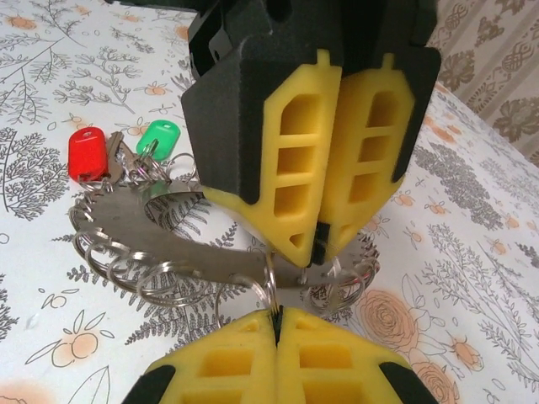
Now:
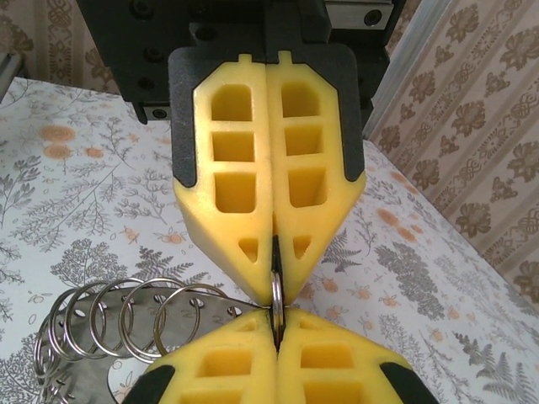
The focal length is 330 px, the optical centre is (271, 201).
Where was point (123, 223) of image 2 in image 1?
[68, 110]
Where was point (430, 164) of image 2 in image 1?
[463, 58]
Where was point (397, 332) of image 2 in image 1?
[453, 245]
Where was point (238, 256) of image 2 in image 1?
moved
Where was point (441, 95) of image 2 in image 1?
out of view
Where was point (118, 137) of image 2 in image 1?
[59, 8]
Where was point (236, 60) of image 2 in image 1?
moved
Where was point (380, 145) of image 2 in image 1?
hidden
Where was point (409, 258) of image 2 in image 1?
[452, 161]
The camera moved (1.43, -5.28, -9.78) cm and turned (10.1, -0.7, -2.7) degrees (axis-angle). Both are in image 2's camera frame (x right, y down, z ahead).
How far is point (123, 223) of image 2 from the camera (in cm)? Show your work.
Match in image 1: (68, 110)
Lens distortion: small
With the camera's turn undone = (68, 110) rotated by (-10.1, 0.7, 2.7) degrees = (83, 162)
Shift in y = 162 - 223 = -61 px
Pixels from centre = 162 - 201 = -39 px
Depth = (focal length * move down - pixels from centre * move ahead) / shift = (330 * (-5.28) - (-39) * (-9.78)) / (-61) = (-1742.4 - 381.42) / (-61) = -2123.82 / (-61) = 34.8 cm
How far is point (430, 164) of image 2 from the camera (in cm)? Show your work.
Match in image 1: (463, 58)
Lens distortion: small
With the camera's turn undone = (463, 58) rotated by (-10.1, 0.7, 2.7) degrees = (463, 131)
Shift in x = 463 - 430 = 33 px
Pixels from centre = 463 - 271 = 192 px
Depth = (focal length * move right - pixels from centre * move ahead) / shift = (330 * 1.43 - 192 * (-9.78)) / 33 = (471.9 - (-1877.76)) / 33 = 2349.66 / 33 = 71.2 cm
